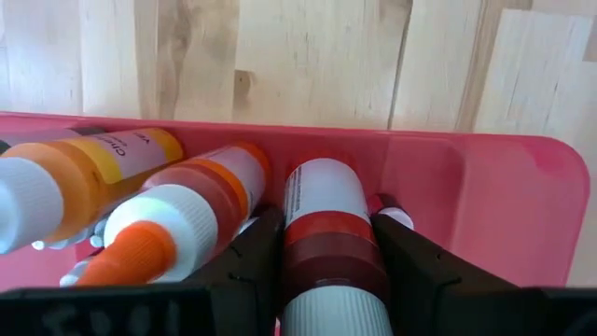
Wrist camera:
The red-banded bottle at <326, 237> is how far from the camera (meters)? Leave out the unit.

0.083

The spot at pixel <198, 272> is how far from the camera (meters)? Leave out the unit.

0.062

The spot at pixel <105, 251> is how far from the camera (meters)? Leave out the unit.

0.071

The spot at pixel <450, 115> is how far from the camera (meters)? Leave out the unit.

0.160

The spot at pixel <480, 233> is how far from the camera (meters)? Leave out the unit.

0.171

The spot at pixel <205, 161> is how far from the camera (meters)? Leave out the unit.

0.114

